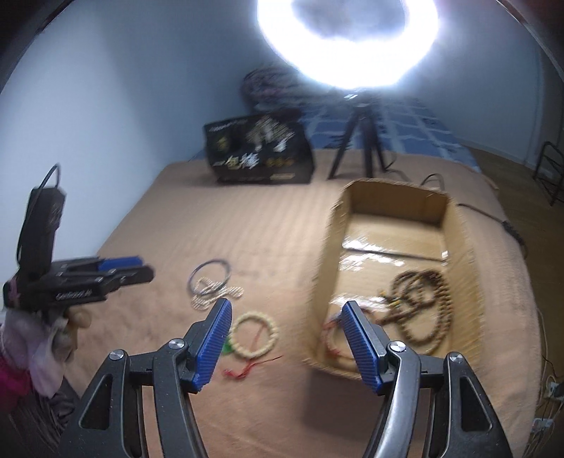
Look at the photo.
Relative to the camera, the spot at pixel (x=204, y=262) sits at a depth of 13 in.
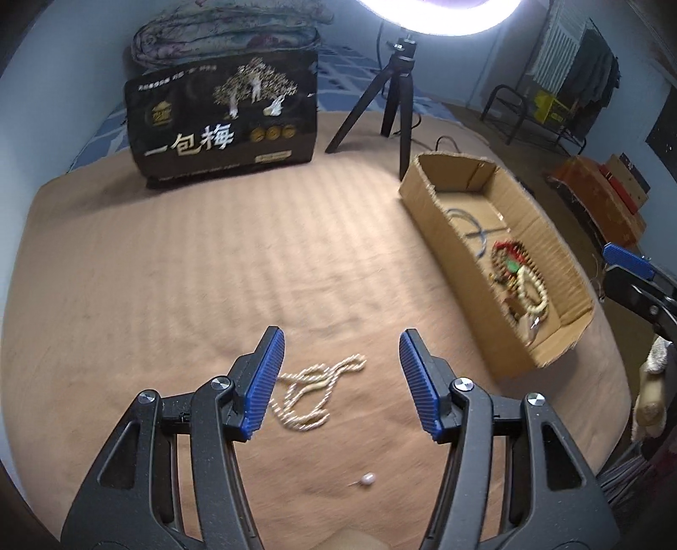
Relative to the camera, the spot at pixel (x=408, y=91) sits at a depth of 11 in.
